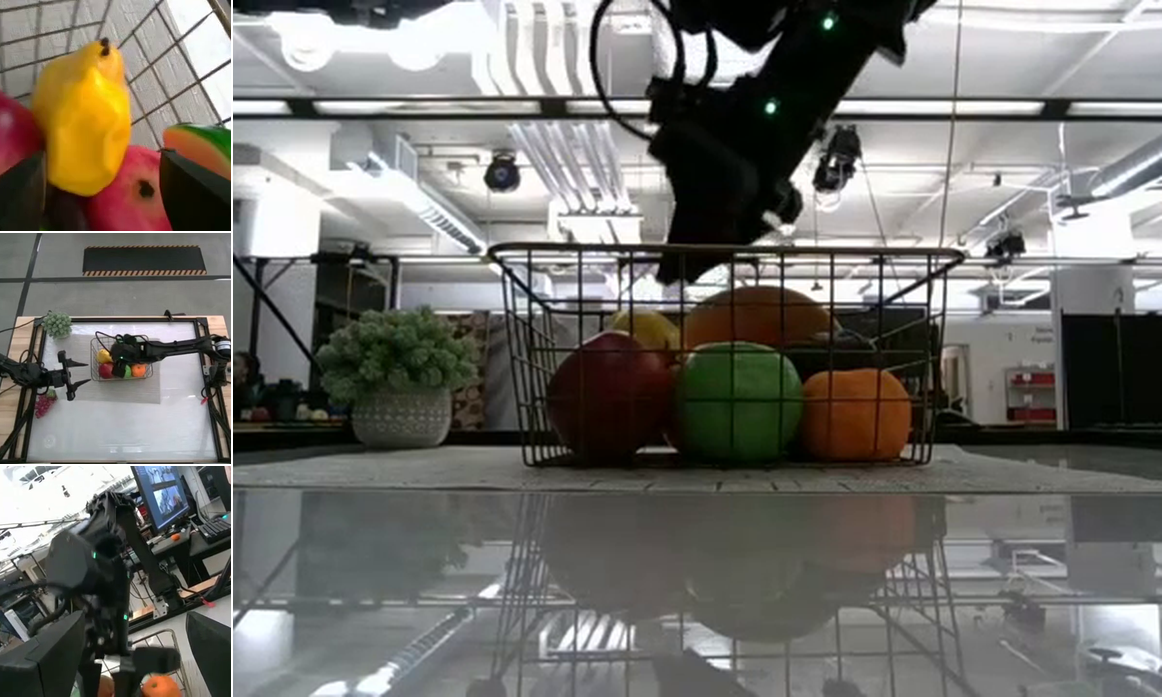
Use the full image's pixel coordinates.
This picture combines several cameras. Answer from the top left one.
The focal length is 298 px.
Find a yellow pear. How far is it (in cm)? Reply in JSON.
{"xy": [85, 118], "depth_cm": 14.1}
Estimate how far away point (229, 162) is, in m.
0.13
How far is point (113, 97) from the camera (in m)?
0.15
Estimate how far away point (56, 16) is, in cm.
27.6
